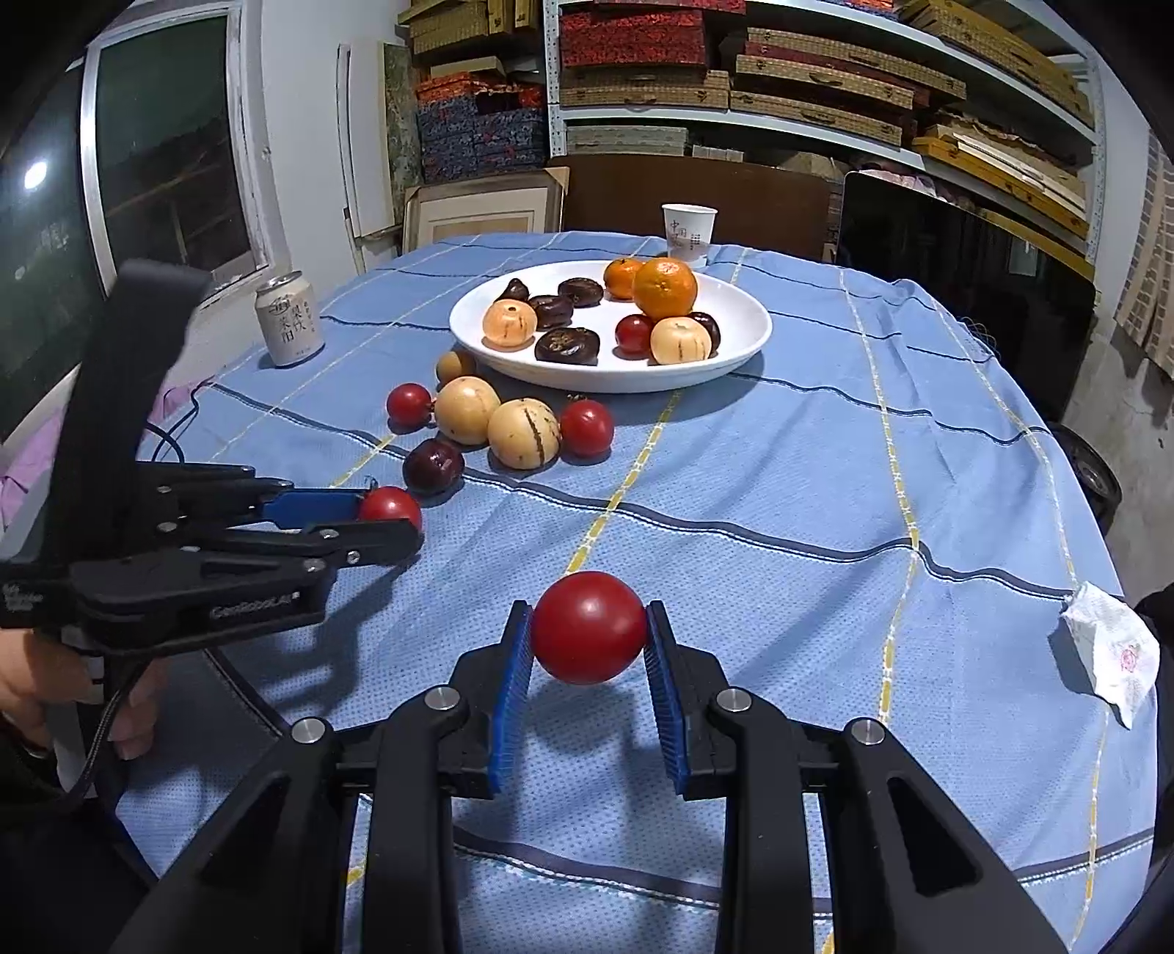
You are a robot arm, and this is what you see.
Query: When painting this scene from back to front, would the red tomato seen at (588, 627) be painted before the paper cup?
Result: No.
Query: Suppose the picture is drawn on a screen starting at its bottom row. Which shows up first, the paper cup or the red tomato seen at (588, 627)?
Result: The red tomato.
